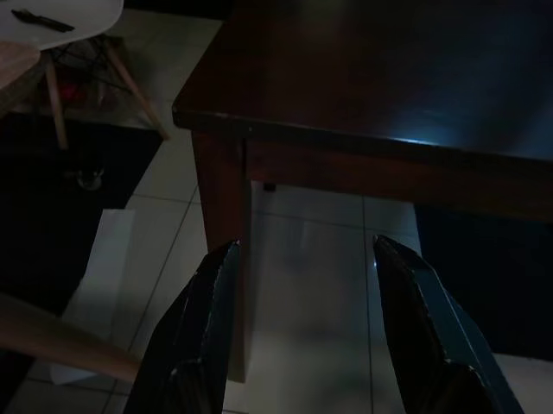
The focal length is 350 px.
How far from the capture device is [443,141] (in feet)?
0.851

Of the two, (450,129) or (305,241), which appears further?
(305,241)

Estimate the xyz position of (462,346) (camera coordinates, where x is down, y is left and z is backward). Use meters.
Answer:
(0.027, -0.035, -0.067)

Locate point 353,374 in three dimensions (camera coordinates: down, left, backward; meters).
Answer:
(0.377, -0.167, -0.783)

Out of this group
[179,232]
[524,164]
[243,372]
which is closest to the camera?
[524,164]

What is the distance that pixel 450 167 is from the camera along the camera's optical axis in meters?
0.270

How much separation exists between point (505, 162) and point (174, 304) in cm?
26.6

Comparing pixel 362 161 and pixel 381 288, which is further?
pixel 362 161

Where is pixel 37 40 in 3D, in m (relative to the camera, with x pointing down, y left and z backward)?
(-0.427, 0.620, -0.906)

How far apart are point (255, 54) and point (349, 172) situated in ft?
0.485

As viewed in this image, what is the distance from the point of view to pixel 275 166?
0.297 metres

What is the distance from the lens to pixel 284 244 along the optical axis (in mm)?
1011

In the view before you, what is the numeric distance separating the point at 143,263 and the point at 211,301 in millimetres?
950

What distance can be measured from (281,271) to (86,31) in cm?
81.9

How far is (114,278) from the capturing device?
91.9 cm

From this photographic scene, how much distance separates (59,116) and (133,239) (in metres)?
0.447

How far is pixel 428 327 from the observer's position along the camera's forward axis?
7.2 cm

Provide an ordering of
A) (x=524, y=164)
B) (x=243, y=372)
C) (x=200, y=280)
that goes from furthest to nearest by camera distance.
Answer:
(x=243, y=372) > (x=524, y=164) > (x=200, y=280)

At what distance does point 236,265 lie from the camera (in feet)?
0.341

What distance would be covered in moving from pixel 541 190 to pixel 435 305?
26.2 cm

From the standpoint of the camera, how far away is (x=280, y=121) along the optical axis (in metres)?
0.263

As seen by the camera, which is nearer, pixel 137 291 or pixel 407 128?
pixel 407 128

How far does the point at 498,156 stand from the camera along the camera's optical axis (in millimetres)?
256
